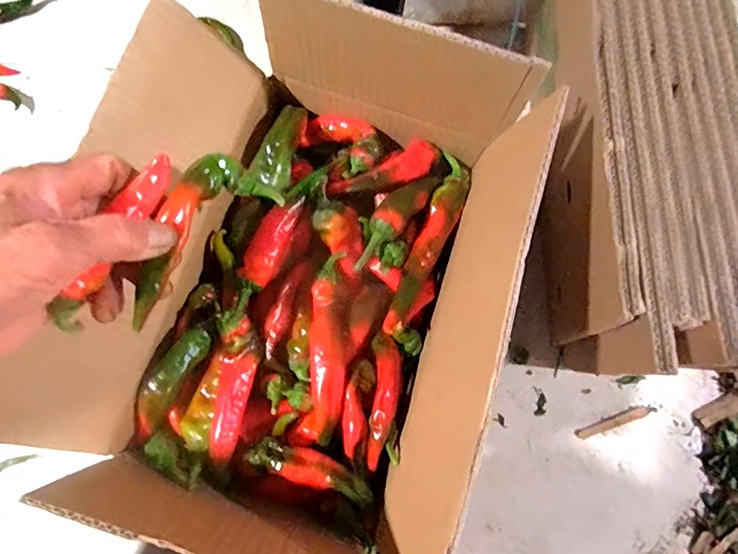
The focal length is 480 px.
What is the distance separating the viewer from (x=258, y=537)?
0.32 meters

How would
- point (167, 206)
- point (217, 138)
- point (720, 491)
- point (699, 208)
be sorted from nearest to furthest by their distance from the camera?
point (167, 206)
point (699, 208)
point (217, 138)
point (720, 491)

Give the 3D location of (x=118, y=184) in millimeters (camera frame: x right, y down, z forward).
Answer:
(-137, -50, 263)

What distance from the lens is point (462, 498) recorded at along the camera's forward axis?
0.23 meters

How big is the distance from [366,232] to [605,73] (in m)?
0.18

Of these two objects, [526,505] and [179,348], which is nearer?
[179,348]

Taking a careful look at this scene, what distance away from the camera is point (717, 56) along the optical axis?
310mm

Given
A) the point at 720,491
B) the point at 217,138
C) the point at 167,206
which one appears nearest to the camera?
the point at 167,206

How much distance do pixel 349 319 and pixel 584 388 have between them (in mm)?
420

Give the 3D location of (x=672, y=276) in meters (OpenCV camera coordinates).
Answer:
(0.178, 0.000, 0.283)

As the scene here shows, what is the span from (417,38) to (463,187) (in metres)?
0.12

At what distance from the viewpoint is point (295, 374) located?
0.34m

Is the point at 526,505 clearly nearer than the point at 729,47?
No

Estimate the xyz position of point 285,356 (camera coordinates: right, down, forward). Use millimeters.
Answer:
(-59, 56, 342)

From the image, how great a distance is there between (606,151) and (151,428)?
34.0cm

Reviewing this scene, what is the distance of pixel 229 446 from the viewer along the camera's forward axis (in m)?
0.30

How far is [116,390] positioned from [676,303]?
0.34m

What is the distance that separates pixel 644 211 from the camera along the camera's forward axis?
0.29 metres

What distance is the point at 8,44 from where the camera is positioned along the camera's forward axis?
69.4 cm

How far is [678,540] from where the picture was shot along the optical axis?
578mm

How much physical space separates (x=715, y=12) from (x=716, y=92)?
0.06 metres

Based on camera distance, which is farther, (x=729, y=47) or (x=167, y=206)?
(x=729, y=47)

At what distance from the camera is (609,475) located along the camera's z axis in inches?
23.60
